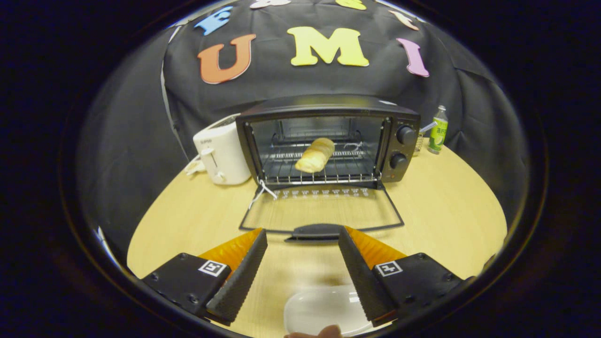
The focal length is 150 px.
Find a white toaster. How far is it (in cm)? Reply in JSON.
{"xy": [221, 152], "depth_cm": 29.0}
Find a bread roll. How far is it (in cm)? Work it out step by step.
Position in the image: (315, 155)
Opposite edges: (306, 149), (326, 164)
Span in pixels = sqrt((326 - 306)^2 + (164 - 149)^2) = 25 px
Actual span ≈ 4.5 cm
Distance from the camera = focal length * actual span / span in pixels = 150 * 4.5 / 25 = 27.0 cm
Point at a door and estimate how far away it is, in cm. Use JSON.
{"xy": [321, 213], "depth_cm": 26.2}
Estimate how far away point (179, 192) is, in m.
0.357
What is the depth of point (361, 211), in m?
0.253
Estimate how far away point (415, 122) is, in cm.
19.1
